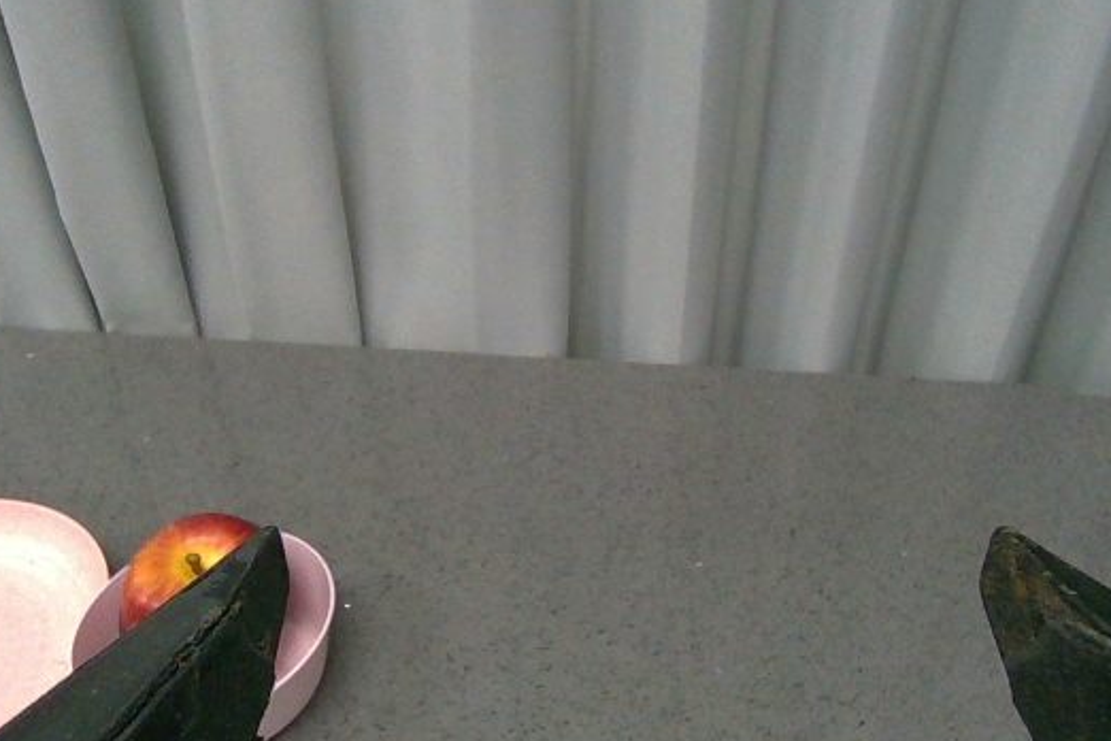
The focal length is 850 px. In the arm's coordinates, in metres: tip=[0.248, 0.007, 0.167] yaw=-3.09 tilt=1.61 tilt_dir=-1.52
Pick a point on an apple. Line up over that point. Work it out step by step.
Apple: pixel (196, 541)
Where the gripper would land: below the image
Gap right in the image ≈ -0.172 m
Gap up in the image ≈ 0.222 m
Image right, in the arm's axes = (cos(yaw), sin(yaw)) = (cos(-3.09), sin(-3.09)) = (-0.999, -0.052)
Image up, in the arm's axes = (-sin(yaw), cos(yaw)) = (0.052, -0.999)
Move = gap right × image right + gap up × image up = -0.172 × (-0.999, -0.052) + 0.222 × (0.052, -0.999) = (0.183, -0.213) m
Target = tip + move = (0.248, 0.007) + (0.183, -0.213) = (0.431, -0.206) m
Distance to move = √(0.183² + (-0.213)²) = 0.281 m
Lined up to begin with (within 0.02 m)? 0.281 ≥ 0.02, so no
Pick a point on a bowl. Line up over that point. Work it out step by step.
Bowl: pixel (305, 635)
Where the gripper would land: below the image
Gap right in the image ≈ -0.133 m
Gap up in the image ≈ 0.228 m
Image right, in the arm's axes = (cos(yaw), sin(yaw)) = (cos(-3.09), sin(-3.09)) = (-0.999, -0.052)
Image up, in the arm's axes = (-sin(yaw), cos(yaw)) = (0.052, -0.999)
Move = gap right × image right + gap up × image up = -0.133 × (-0.999, -0.052) + 0.228 × (0.052, -0.999) = (0.145, -0.221) m
Target = tip + move = (0.248, 0.007) + (0.145, -0.221) = (0.393, -0.214) m
Distance to move = √(0.145² + (-0.221)²) = 0.264 m
Lined up to begin with (within 0.02 m)? 0.264 ≥ 0.02, so no
